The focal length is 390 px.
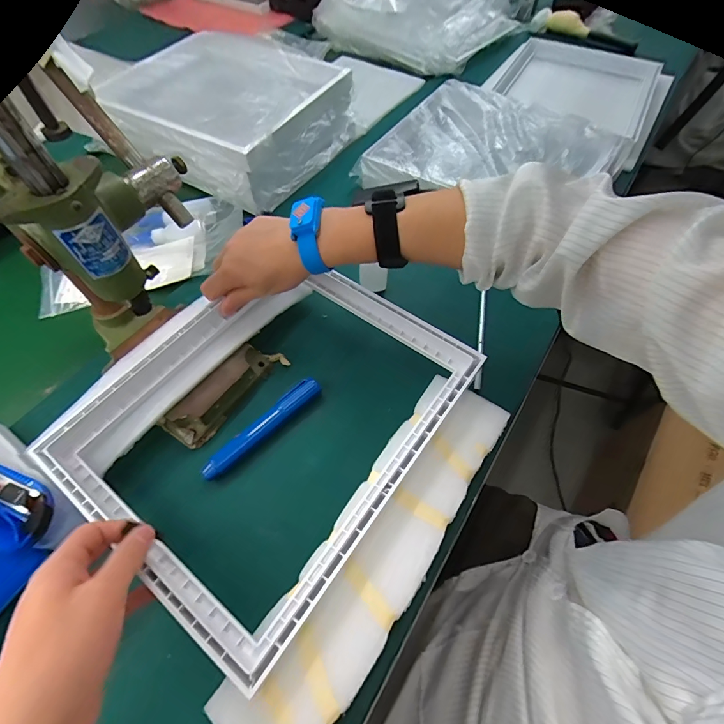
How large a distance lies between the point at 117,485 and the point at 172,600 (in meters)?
0.147

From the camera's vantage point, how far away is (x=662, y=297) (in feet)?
0.800

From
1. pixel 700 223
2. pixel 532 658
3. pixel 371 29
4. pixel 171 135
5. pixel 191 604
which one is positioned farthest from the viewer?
pixel 371 29

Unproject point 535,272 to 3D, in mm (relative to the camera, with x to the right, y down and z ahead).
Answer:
(143, -74, 320)

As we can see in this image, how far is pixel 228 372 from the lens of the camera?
0.413m

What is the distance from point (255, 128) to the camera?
525 mm

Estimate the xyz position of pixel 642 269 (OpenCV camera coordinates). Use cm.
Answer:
(19.1, -6.3, 26.4)

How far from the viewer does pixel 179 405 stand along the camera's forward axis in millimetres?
396

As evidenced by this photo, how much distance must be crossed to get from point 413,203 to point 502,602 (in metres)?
0.458

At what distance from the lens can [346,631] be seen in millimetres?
287

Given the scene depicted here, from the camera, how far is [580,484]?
3.857 feet

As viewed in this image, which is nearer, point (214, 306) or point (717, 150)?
point (214, 306)

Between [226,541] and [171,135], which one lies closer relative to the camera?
[226,541]

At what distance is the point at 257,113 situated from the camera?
55.9 cm

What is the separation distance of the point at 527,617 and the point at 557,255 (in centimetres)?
36.1

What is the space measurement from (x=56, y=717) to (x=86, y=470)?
0.197m

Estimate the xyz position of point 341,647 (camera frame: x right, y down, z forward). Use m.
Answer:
(-0.015, 0.209, 0.283)

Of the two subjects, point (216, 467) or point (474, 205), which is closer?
point (474, 205)

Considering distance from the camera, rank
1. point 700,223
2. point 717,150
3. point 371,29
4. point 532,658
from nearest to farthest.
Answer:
point 700,223
point 532,658
point 371,29
point 717,150

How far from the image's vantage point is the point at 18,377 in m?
0.653

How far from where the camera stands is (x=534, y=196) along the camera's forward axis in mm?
300

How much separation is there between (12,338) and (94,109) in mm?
515

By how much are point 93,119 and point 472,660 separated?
0.623m
